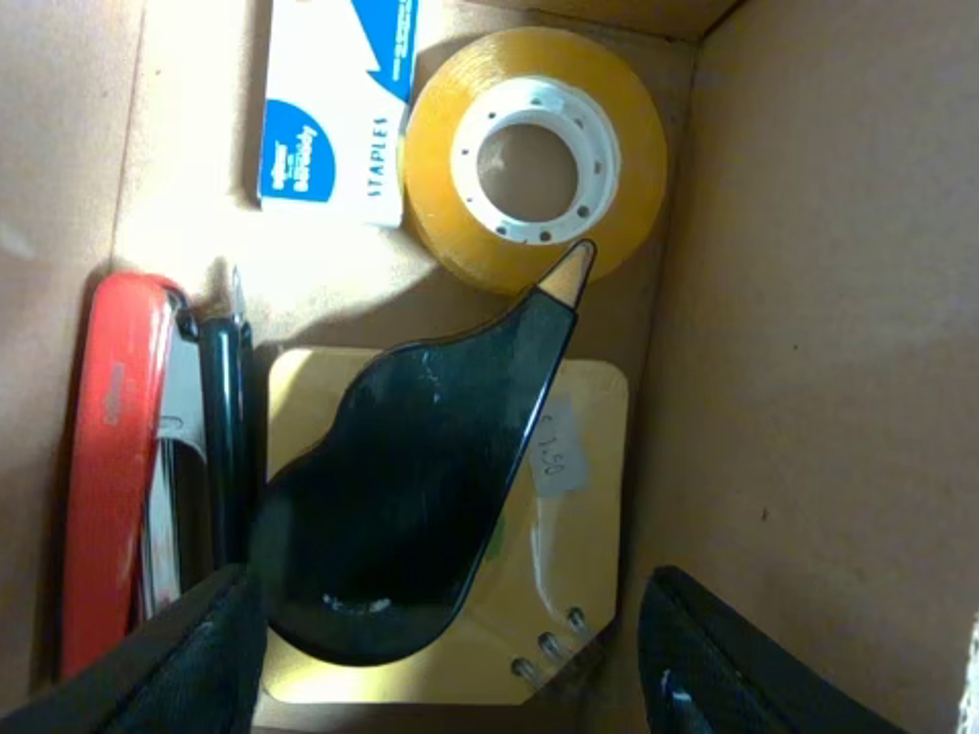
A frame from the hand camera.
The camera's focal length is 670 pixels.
So is the tape roll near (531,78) left of the fingers, or right of them?
right
how far ahead of the gripper tips is the tape roll along its axis
8.0 cm
How much higher or lower than the tool line is the tape roll, as seen by the wrist camera?
6.6 cm up
